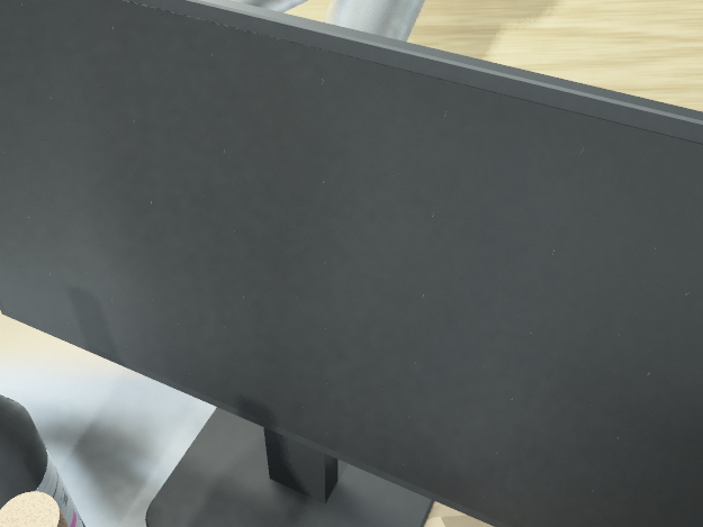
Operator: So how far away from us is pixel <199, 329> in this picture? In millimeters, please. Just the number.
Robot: 560
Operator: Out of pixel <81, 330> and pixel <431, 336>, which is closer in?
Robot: pixel <431, 336>
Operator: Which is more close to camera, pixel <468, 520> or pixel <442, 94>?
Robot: pixel <442, 94>
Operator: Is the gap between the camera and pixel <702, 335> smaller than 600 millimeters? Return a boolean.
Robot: True
